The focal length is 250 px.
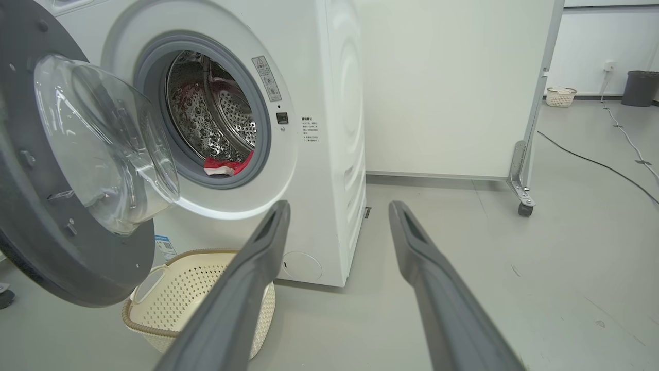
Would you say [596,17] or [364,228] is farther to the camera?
[596,17]

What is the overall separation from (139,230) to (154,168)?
0.108 m

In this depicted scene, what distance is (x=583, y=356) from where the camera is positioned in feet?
1.573

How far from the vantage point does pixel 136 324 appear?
45.9cm

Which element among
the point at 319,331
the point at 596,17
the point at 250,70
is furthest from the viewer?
the point at 596,17

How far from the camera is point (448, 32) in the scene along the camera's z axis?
2.625 ft

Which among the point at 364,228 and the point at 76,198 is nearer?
the point at 76,198

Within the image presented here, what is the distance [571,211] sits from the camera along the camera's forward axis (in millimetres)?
898

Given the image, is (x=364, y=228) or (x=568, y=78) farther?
(x=568, y=78)

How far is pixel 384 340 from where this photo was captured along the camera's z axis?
21.84 inches

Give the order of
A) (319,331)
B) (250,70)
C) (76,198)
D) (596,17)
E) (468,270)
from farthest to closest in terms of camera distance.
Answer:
(596,17)
(468,270)
(319,331)
(250,70)
(76,198)

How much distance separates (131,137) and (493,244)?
3.091 feet

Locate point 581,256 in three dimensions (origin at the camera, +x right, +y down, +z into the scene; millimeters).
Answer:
(732, 150, 711)

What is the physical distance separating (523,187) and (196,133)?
1.152 m

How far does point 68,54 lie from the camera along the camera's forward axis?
1.137 ft

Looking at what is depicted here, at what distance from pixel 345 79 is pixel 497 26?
0.592 metres

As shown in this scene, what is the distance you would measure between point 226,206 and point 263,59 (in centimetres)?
34.4

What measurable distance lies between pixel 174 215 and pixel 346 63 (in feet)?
1.860

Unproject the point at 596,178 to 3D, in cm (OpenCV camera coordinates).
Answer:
(119.1, -11.6, 108.5)

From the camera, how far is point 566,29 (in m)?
2.006

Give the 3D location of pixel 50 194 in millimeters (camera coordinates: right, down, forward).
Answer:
(-279, -10, 242)

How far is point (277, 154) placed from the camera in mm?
519

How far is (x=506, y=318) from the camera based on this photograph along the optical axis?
574 millimetres
